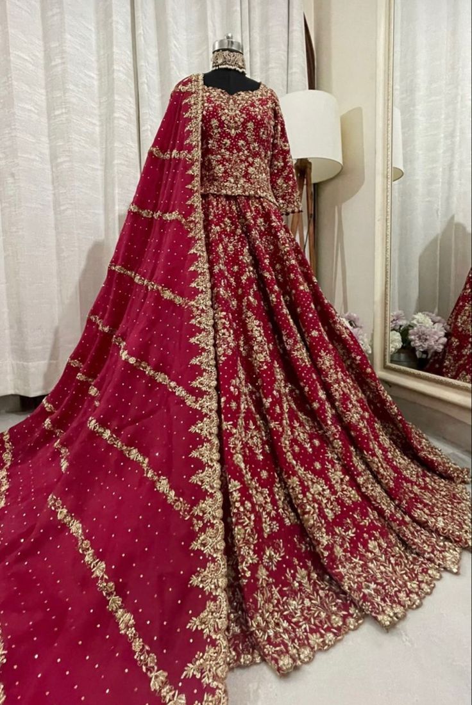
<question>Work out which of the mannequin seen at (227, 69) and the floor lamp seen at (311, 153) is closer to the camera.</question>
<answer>mannequin</answer>
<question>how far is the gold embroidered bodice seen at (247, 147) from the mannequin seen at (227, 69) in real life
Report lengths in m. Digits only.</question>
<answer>0.338</answer>
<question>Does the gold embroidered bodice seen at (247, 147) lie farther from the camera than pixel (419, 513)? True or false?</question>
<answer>true</answer>
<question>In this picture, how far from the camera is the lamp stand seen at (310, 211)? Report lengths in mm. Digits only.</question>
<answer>2110</answer>
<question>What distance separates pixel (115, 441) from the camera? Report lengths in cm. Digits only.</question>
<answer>139.0</answer>
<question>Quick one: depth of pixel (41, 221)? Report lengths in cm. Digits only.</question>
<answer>206.8</answer>
